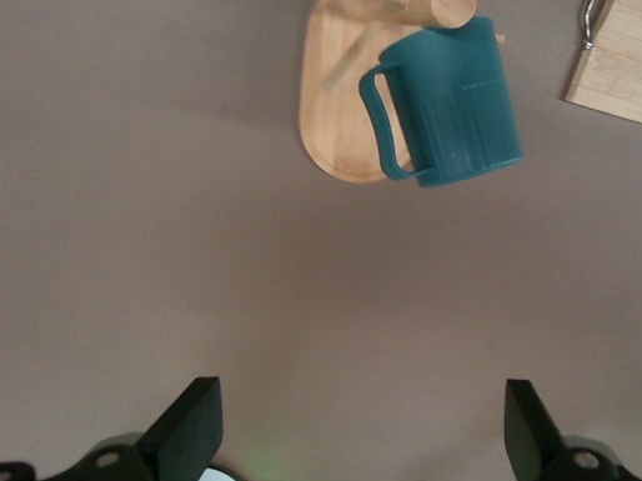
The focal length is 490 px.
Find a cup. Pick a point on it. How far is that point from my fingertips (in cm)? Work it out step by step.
Where the fingertips would meet: pixel (363, 408), depth ≈ 16.4 cm
Cup: pixel (444, 73), depth ≈ 30.5 cm
Forward = object depth - fingertip depth = 30.5 - 16.4 = 14.1 cm
Right of the fingertips ≈ 4.2 cm
Down from the fingertips ≈ -15.8 cm
Straight-line distance = √(forward² + right² + down²) = √(14.1² + 4.2² + (-15.8)²) = 21.6 cm
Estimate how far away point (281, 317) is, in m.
0.63
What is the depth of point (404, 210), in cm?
60.5
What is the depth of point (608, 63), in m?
0.56
